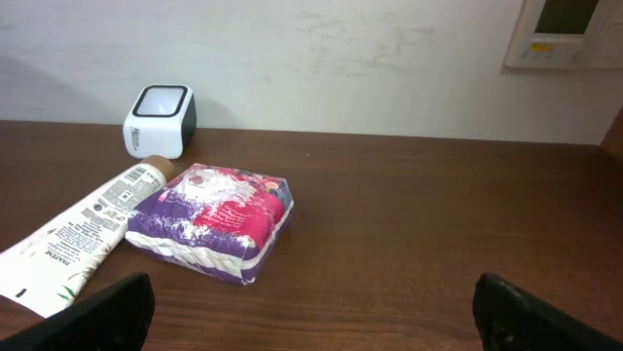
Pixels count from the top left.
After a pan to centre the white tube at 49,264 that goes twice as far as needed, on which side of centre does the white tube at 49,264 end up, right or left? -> right
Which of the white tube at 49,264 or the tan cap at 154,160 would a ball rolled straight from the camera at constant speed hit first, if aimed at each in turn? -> the white tube
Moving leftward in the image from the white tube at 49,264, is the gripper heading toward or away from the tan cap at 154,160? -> away from
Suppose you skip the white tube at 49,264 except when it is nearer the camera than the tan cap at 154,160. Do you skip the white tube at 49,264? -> no
